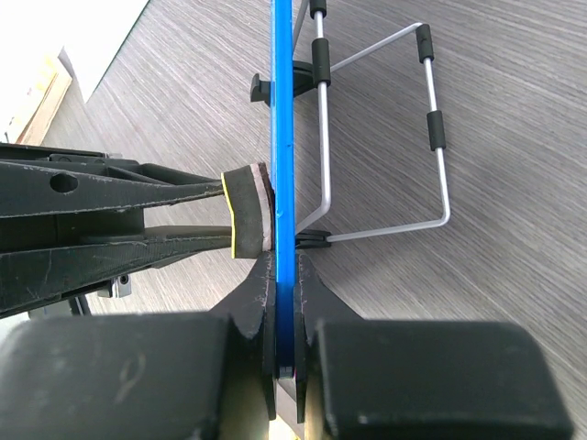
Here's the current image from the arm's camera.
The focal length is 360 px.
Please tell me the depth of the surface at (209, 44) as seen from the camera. About 45.5 centimeters from the camera.
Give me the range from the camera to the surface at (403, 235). Roughly 27.2 centimeters.
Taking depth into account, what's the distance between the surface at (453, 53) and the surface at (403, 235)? ~14.6 centimeters
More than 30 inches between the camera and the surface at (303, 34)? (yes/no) No
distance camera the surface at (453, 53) The surface at (453, 53) sits about 27.5 centimeters away.
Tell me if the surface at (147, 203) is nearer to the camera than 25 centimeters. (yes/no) Yes
